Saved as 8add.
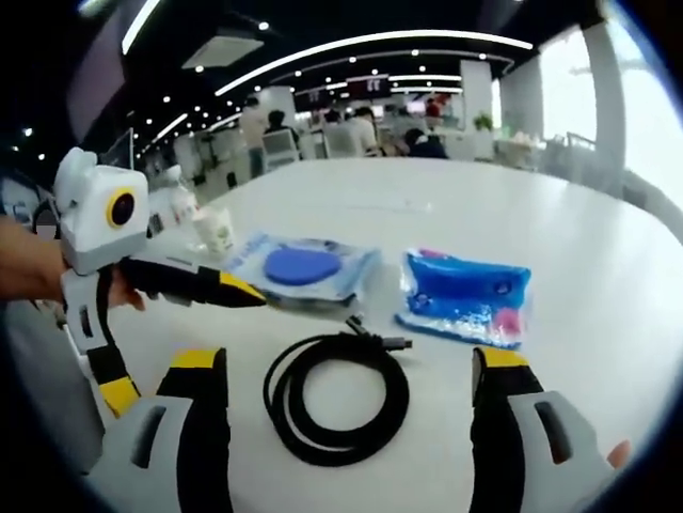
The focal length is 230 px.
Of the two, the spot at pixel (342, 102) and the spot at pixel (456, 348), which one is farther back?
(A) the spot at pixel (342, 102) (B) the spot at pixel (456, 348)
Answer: A
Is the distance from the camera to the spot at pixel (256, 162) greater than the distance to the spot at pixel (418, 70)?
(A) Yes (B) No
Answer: B
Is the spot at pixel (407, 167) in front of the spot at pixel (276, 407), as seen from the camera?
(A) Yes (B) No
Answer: B
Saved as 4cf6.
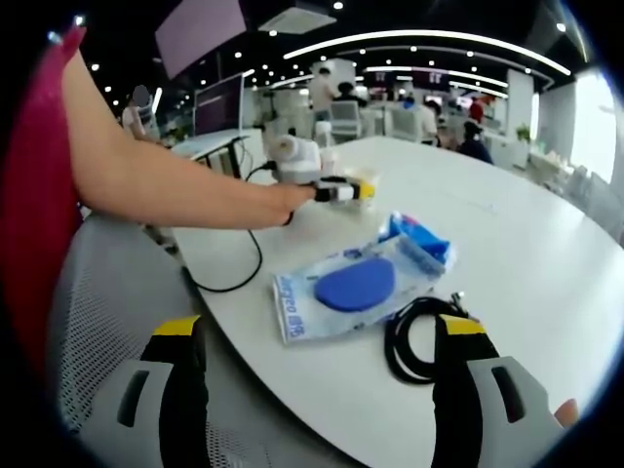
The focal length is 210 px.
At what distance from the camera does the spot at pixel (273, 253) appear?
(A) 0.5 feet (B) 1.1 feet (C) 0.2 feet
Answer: B
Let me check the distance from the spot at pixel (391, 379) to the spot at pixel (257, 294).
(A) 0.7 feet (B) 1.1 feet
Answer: A
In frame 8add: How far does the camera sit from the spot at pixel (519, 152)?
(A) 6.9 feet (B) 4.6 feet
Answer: A
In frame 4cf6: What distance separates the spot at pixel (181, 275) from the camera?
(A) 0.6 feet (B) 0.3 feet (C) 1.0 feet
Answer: C
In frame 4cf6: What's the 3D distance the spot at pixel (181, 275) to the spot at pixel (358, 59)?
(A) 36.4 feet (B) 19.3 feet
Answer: B
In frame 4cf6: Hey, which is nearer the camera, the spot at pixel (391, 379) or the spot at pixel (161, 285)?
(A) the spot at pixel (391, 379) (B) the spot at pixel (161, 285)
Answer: A
